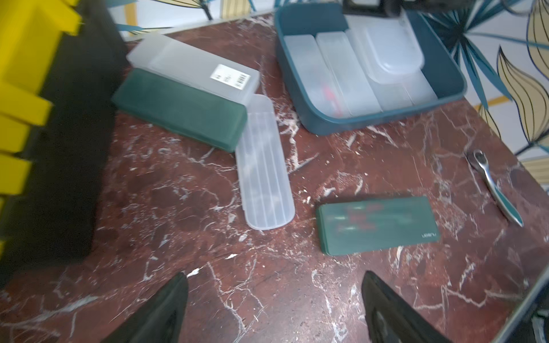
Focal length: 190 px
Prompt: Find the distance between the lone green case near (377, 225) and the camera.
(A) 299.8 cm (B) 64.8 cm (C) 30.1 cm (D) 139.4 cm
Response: (C)

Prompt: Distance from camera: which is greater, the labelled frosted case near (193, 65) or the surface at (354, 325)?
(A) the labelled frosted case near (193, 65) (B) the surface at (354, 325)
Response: (A)

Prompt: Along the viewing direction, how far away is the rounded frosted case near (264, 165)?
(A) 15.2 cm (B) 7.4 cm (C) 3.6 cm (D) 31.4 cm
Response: (D)

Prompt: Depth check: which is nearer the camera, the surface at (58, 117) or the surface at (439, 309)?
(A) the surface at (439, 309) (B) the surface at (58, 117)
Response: (B)

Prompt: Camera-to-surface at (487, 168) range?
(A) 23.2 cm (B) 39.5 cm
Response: (B)

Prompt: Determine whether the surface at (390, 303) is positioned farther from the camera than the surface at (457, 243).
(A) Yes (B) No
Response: (B)

